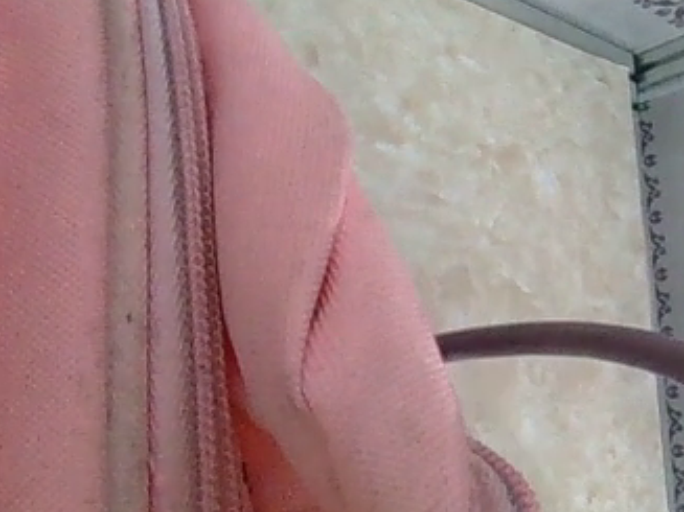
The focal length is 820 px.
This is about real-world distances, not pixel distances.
Pixel [38, 322] lies at a distance from pixel [651, 168] of about 813 mm.
From the look of it, pixel [38, 322] is 117 mm from the camera.
The depth of pixel [118, 51] is 123 mm.
The distance from the camera to pixel [651, 168] is 836 mm.
The real-world distance between pixel [264, 343] and pixel [239, 153] is approximately 26 mm.
Pixel [21, 111] lies at roughly 124 mm from the camera.
